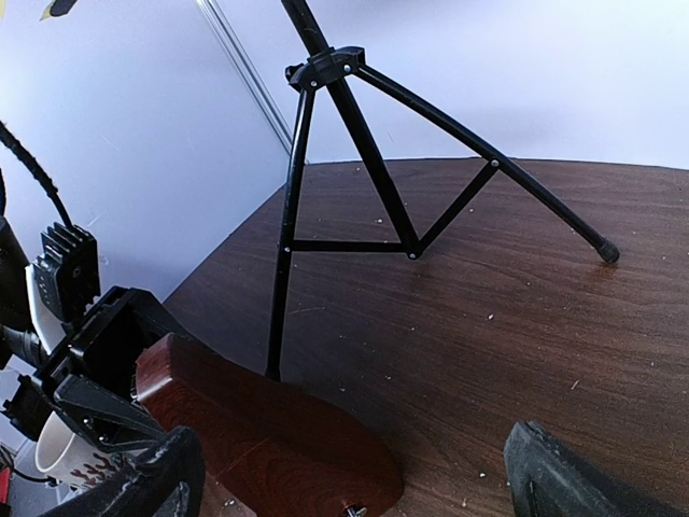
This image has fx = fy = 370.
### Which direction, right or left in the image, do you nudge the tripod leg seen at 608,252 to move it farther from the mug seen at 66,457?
right

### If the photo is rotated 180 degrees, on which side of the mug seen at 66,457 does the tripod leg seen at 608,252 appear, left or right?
left

